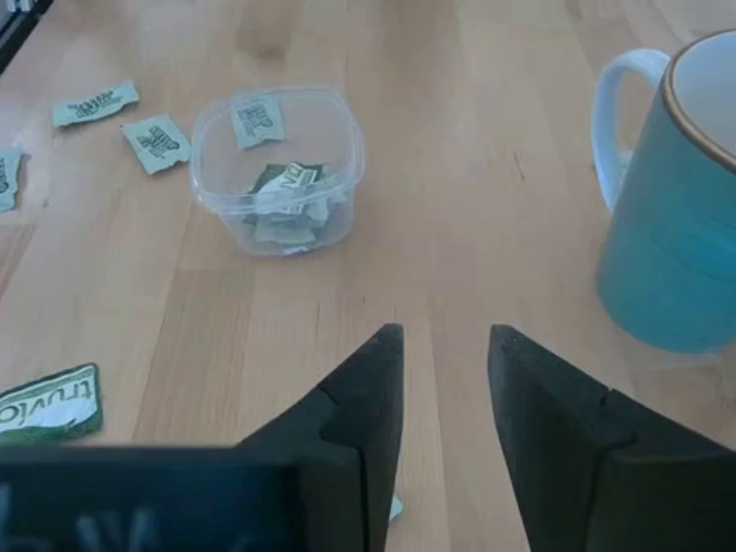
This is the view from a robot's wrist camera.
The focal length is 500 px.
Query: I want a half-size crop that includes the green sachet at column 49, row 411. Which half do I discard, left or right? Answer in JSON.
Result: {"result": "right"}
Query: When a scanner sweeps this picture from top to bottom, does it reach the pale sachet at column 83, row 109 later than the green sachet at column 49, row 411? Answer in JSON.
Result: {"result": "no"}
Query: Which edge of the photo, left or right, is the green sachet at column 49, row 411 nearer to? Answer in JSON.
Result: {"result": "left"}
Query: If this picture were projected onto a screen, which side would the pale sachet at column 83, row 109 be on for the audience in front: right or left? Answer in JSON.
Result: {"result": "left"}
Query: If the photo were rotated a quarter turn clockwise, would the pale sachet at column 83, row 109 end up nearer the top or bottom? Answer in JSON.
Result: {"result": "top"}
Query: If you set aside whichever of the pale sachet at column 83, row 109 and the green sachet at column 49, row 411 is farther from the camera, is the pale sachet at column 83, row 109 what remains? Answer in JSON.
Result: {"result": "no"}
